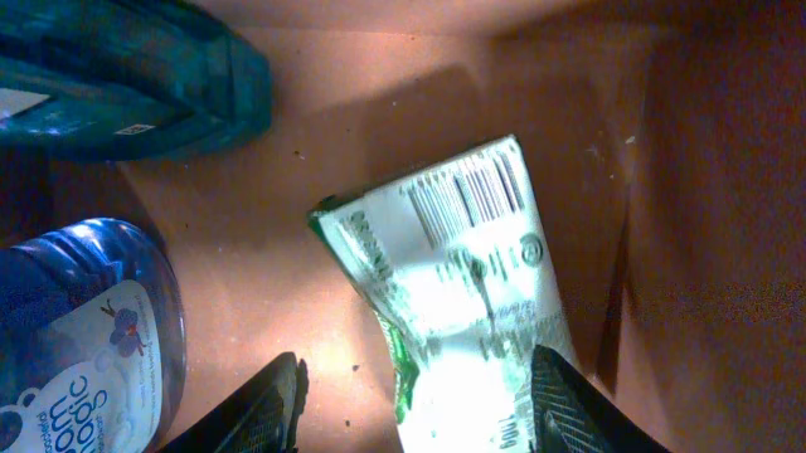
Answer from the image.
With respect to the gripper, is the packet located on the left or on the right?
Answer: right
Range to the packet, in m? A rough figure will do. Digits only.
Answer: 0.10
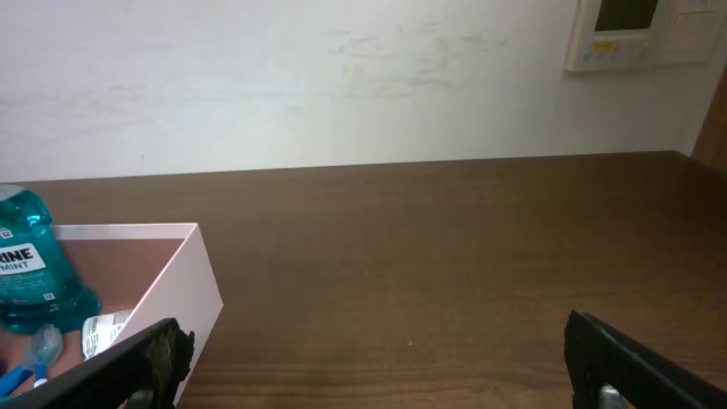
With respect to the gripper, is the container @ 187,284 located on the left or on the right?
Answer: left
Range to the container @ 187,284, in m? A rough figure will do. Digits only.
Answer: 0.28
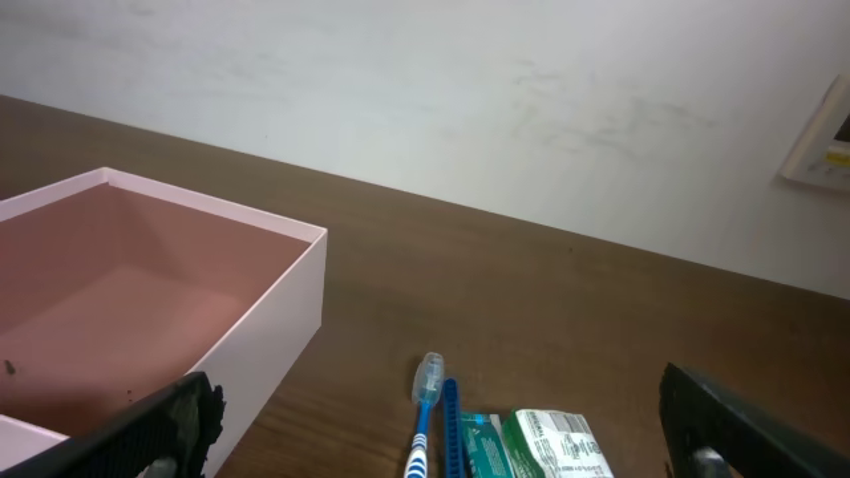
With respect to the gripper, is the green packet @ 551,445 located on the left or on the right?
Answer: right
Range to the green packet @ 551,445, in m? A rough figure will do. Digits only.
Answer: 0.26
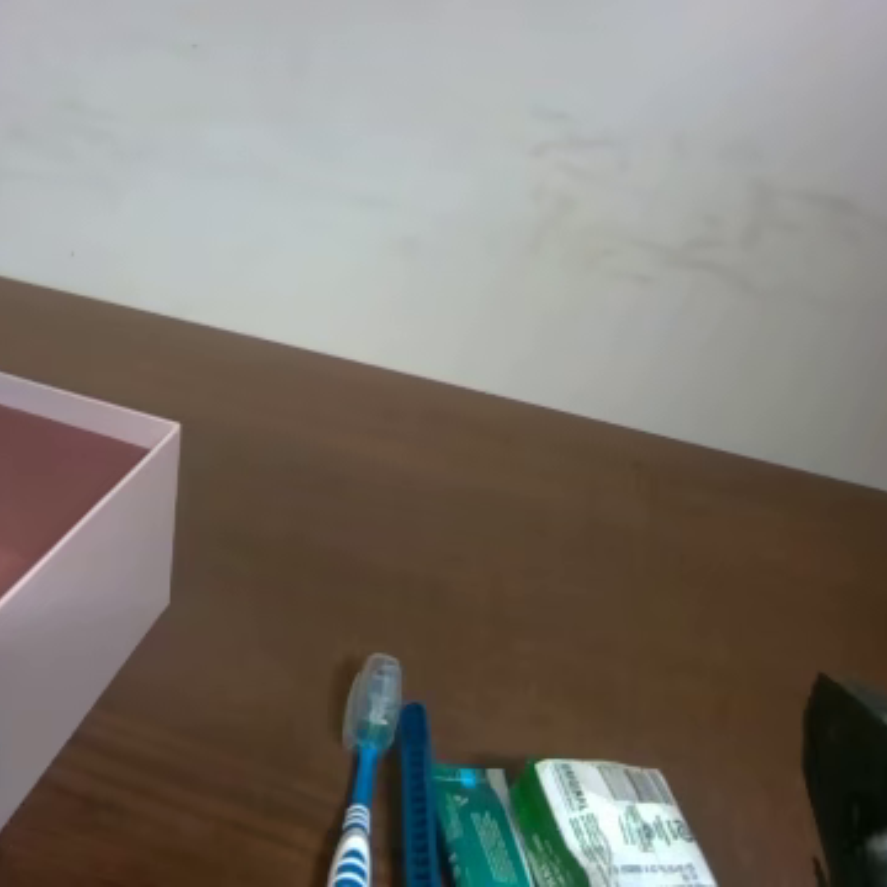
With respect to the gripper, is the green-and-white packet @ 590,826 located on the left or on the right?
Answer: right
Range to the container @ 112,555, in m? A rough figure will do. Digits only.
Answer: 0.28
